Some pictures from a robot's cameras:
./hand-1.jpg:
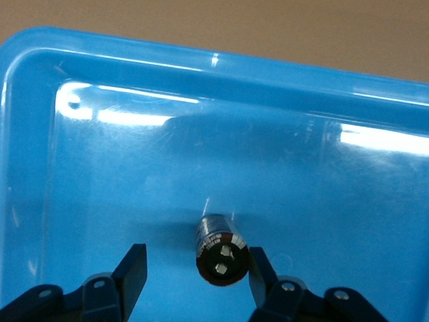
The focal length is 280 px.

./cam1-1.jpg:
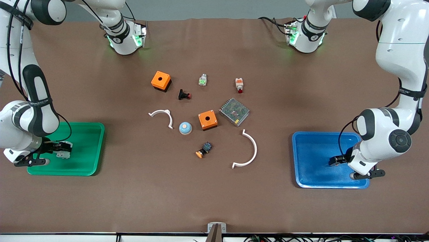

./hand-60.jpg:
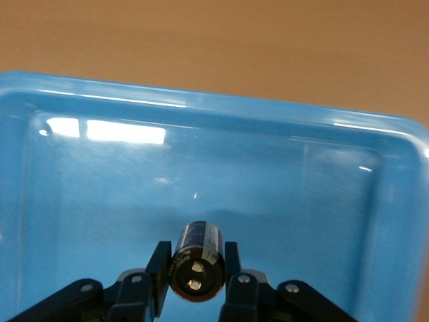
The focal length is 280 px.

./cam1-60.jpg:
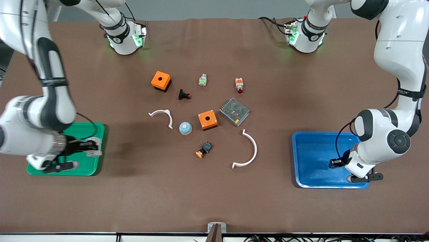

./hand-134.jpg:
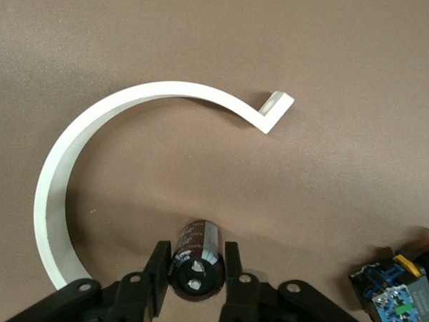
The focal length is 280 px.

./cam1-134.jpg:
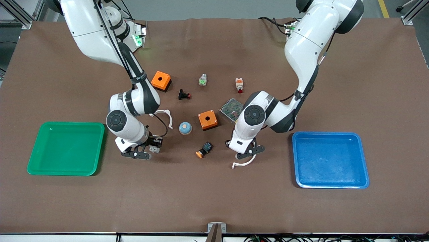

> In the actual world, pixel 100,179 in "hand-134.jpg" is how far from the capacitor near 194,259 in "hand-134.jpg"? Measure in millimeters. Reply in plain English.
The vector from pixel 100,179 in "hand-134.jpg" to the capacitor near 194,259 in "hand-134.jpg" has a length of 81 mm.
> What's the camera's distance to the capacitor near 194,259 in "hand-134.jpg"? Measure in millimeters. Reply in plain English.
From the lens, the capacitor near 194,259 in "hand-134.jpg" is about 133 mm away.
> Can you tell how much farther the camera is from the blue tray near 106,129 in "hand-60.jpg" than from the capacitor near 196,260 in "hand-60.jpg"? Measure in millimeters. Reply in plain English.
Seen from the camera, the blue tray near 106,129 in "hand-60.jpg" lies further off than the capacitor near 196,260 in "hand-60.jpg" by about 82 mm.
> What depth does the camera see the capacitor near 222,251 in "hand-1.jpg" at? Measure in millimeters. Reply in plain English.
The capacitor near 222,251 in "hand-1.jpg" appears at a camera distance of 152 mm.
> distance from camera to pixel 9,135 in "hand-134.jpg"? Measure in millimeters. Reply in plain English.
Pixel 9,135 in "hand-134.jpg" appears at a camera distance of 165 mm.
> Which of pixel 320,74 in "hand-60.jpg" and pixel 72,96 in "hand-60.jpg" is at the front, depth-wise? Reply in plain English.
In the depth comparison of pixel 320,74 in "hand-60.jpg" and pixel 72,96 in "hand-60.jpg", the closer one is pixel 72,96 in "hand-60.jpg".
